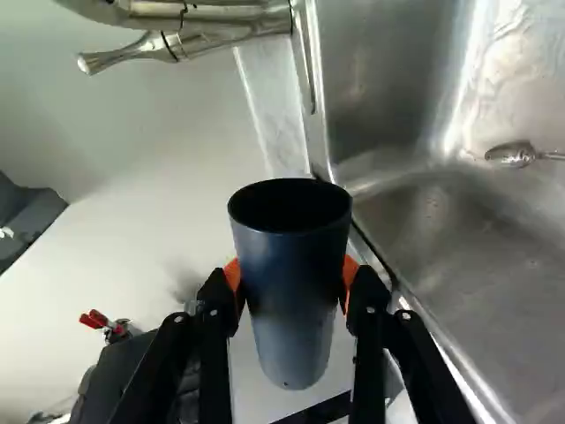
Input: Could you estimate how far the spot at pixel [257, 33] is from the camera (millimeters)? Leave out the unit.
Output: 266
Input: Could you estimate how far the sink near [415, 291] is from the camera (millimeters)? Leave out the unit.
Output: 240
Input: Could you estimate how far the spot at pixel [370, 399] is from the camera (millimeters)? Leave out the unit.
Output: 82
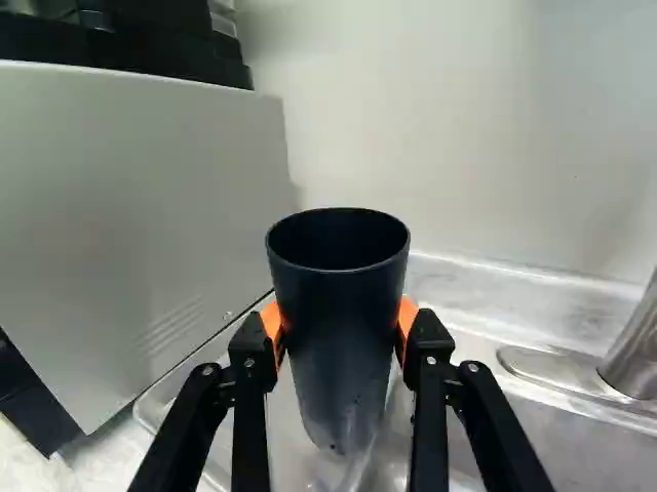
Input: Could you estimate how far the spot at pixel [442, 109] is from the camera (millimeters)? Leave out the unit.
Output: 338
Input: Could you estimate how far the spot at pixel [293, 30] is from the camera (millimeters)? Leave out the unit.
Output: 381
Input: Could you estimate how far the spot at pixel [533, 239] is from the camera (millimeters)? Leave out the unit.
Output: 352
